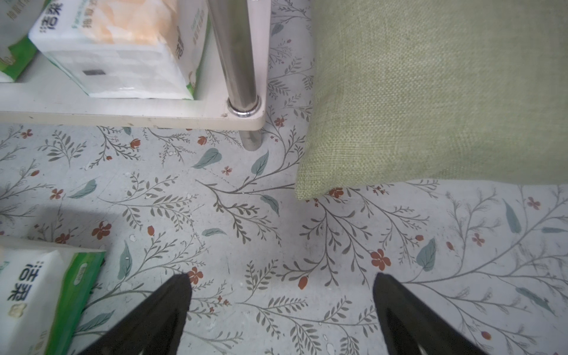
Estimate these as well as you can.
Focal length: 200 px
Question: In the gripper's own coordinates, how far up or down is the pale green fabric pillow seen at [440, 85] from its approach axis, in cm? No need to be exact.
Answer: 8 up

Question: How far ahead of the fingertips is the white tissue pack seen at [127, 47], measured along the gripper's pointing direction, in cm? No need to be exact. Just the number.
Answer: 9

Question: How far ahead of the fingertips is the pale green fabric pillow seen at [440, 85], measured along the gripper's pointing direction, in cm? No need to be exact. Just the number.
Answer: 8

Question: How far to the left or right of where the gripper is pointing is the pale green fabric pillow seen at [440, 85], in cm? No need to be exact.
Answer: 10 to the right

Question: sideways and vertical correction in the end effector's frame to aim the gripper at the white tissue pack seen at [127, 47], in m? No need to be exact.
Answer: 0.10 to the left; 0.10 up

